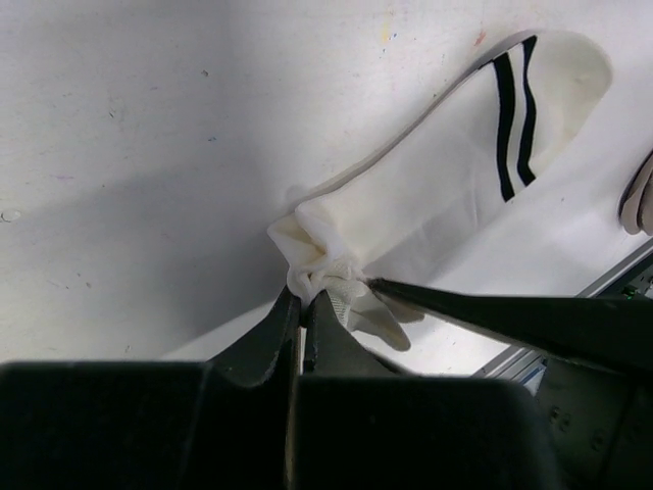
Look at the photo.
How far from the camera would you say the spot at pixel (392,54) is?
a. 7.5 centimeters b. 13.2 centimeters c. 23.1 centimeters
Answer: b
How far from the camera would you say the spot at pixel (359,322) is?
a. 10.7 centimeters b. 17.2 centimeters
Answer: b
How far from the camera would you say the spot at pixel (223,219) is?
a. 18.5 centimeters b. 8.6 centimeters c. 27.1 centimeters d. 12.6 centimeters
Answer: d
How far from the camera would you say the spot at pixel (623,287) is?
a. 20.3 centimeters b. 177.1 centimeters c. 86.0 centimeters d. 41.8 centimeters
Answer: d
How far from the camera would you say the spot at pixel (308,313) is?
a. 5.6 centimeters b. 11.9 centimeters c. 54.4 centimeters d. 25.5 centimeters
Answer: b
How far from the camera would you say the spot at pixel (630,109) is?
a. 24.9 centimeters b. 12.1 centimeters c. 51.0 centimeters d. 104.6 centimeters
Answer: a
